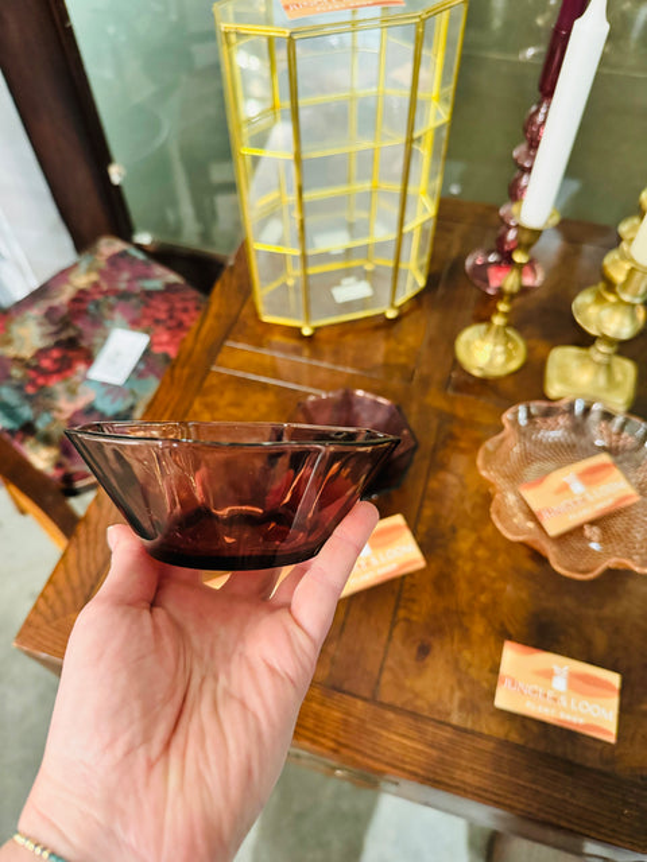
Prompt: How long does the orange and white label at (558, 691) measure from end to end, in inches? Answer in a sentence.
Response: Physically, the orange and white label at (558, 691) is about 3.1 inches in length.

Prompt: Estimate how far the brass candlestick at (496, 332) lies from the orange and white label at (558, 691) in the physical scene. Use inches. Answer in a sentence.
Response: The straight-line distance between the orange and white label at (558, 691) and the brass candlestick at (496, 332) is 11.0 inches.

